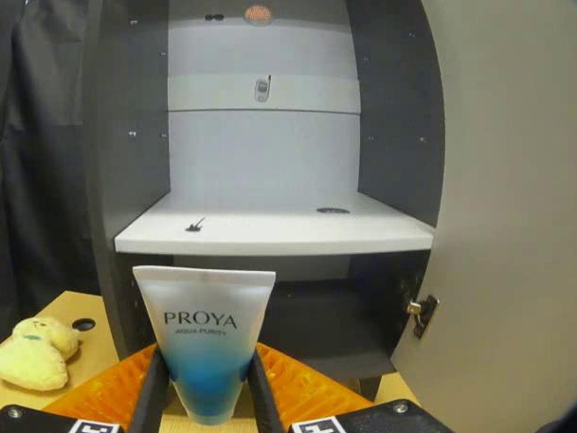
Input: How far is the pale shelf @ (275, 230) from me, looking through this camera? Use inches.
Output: 12.0in.
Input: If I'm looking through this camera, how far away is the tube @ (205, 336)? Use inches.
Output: 4.1in.
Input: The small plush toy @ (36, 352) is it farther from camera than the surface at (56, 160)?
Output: No.
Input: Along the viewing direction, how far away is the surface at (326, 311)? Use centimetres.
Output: 46.2cm.
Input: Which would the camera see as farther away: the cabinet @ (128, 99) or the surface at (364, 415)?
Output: The cabinet @ (128, 99).
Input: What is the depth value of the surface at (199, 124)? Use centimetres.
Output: 48.3cm.
